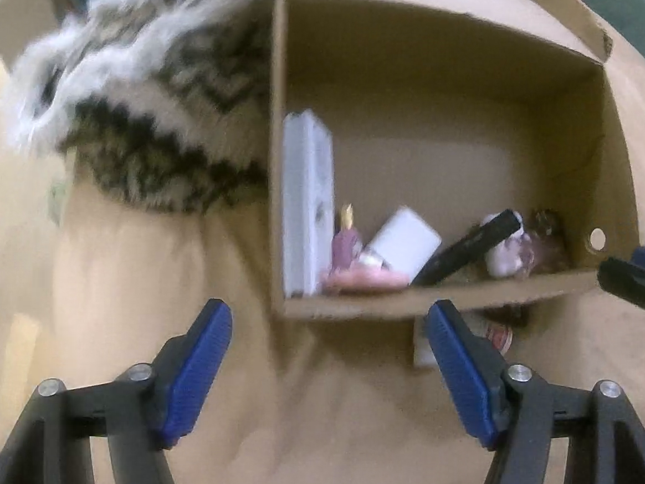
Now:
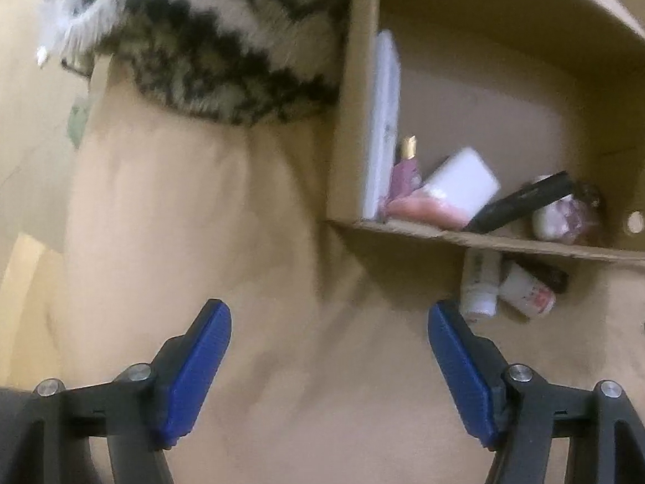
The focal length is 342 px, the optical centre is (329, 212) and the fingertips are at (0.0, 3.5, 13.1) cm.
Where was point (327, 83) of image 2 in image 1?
[262, 169]
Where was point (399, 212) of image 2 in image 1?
[337, 285]
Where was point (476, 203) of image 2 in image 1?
[418, 260]
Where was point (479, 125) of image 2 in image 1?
[419, 178]
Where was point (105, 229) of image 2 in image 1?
[86, 322]
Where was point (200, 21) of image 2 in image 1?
[138, 126]
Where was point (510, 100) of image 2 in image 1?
[450, 146]
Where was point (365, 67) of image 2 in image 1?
[282, 156]
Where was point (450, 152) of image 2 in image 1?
[388, 214]
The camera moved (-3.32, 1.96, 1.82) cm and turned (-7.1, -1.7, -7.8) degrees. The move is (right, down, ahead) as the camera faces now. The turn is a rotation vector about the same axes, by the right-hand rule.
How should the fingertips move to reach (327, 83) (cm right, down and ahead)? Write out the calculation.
Same point in image 1: (262, 169)
Lens distortion: small
Without the rotation = (262, 169) rotated by (7.1, 1.7, 7.8) degrees = (280, 117)
Disparity in x = 280 − 327 = -47 px
Pixels from centre = 280 − 329 = -49 px
Depth = (focal length × move right − pixels from centre × move ahead) ÷ disparity = (342 × (-3.32) − (-49) × 1.82) ÷ (-47) = (-1135.44 − (-89.18)) ÷ (-47) = -1046.26 ÷ (-47) = 22.3 cm
Right of the camera ≈ -0.1 cm
Down from the camera ≈ -8.8 cm
Offset = (right, down, depth) − fingertips = (-0.1, -8.8, 22.3) − (0.0, 3.5, 13.1) = (-0.1, -12.3, 9.2) cm
Is that point where the fingertips would close? no
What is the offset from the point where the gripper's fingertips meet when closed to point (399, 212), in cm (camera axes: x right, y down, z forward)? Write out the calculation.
Same point in image 1: (337, 285)
Lens distortion: small
Without the rotation = (337, 285) rotated by (7.1, 1.7, 7.8) degrees = (340, 243)
Disparity in x = 340 − 399 = -59 px
Pixels from centre = 340 − 329 = 11 px
Depth = (focal length × move right − pixels from centre × move ahead) ÷ disparity = (342 × (-3.32) − 11 × 1.82) ÷ (-59) = (-1135.44 − 20.02) ÷ (-59) = -1155.46 ÷ (-59) = 19.6 cm
Right of the camera = (x − centre x) × depth ÷ focal length = (399 − 329) × 19.6 ÷ 342 = 4.0 cm
Down from the camera = (y − centre y) × depth ÷ focal length = (212 − 212) × 19.6 ÷ 342 = 0.0 cm
Offset = (right, down, depth) − fingertips = (4.0, 0.0, 19.6) − (0.0, 3.5, 13.1) = (4.0, -3.5, 6.5) cm
Is that point where the fingertips would close? no
